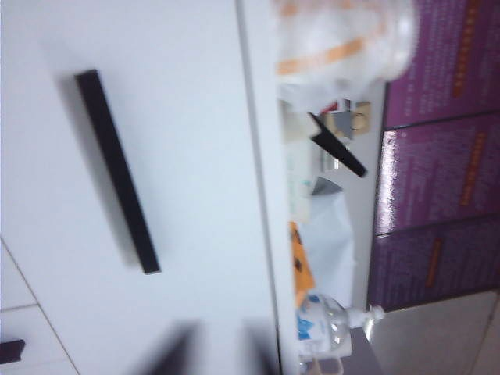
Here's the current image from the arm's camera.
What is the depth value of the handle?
It's 233 mm away.

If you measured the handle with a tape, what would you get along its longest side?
I'd say 150 mm.

